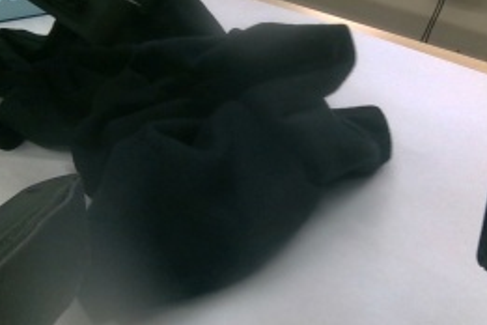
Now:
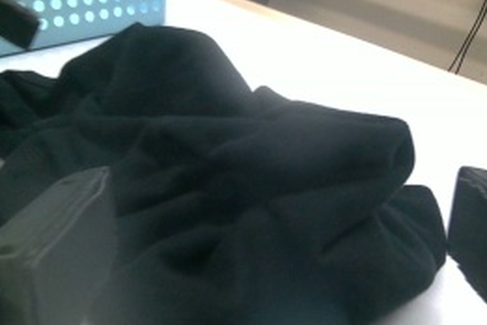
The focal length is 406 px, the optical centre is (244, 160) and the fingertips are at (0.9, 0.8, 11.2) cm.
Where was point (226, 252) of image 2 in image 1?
[207, 129]
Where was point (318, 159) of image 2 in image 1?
[274, 58]
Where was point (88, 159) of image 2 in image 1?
[85, 83]
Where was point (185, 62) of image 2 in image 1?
[166, 6]
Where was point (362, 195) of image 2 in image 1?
[313, 80]
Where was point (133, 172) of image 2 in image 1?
[126, 86]
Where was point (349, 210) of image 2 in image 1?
[303, 90]
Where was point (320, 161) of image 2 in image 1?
[276, 60]
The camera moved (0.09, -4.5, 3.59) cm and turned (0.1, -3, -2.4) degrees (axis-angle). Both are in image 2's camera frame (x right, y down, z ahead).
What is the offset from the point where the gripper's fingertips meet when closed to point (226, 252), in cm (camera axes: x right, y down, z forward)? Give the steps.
In image 1: (207, 129)
Lens distortion: small
With the camera's turn undone = (207, 129) rotated by (-0.1, 3, 2.4) degrees = (230, 129)
Disparity in y = 129 − 252 = -123 px
Pixels from centre = 129 − 160 = -31 px
Depth = (focal length × move down − pixels from centre × move ahead) / disparity = (406 × (-4.5) − (-31) × 3.59) / (-123) = (-1827 − (-111.29)) / (-123) = -1715.71 / (-123) = 13.9 cm
Right of the camera = (x − centre x) × depth / focal length = (226 − 244) × 13.9 / 406 = -0.6 cm
Down from the camera = (y − centre y) × depth / focal length = (252 − 160) × 13.9 / 406 = 3.1 cm
From the fingertips = (right, down, depth) − fingertips = (-0.6, 3.1, 13.9) − (0.9, 0.8, 11.2) = (-1.5, 2.3, 2.7) cm
Between the fingers? no
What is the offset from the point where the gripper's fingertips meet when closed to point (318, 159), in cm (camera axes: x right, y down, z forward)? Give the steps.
In image 1: (274, 58)
Lens distortion: small
With the camera's turn undone = (274, 58) rotated by (-0.1, 3, 2.4) degrees = (300, 60)
Disparity in y = 60 − 159 = -99 px
Pixels from centre = 60 − 160 = -100 px
Depth = (focal length × move down − pixels from centre × move ahead) / disparity = (406 × (-4.5) − (-100) × 3.59) / (-99) = (-1827 − (-359)) / (-99) = -1468 / (-99) = 14.8 cm
Right of the camera = (x − centre x) × depth / focal length = (318 − 244) × 14.8 / 406 = 2.7 cm
Down from the camera = (y − centre y) × depth / focal length = (159 − 160) × 14.8 / 406 = 0.0 cm
From the fingertips = (right, down, depth) − fingertips = (2.7, 0.0, 14.8) − (0.9, 0.8, 11.2) = (1.8, -0.8, 3.6) cm
Between the fingers? no
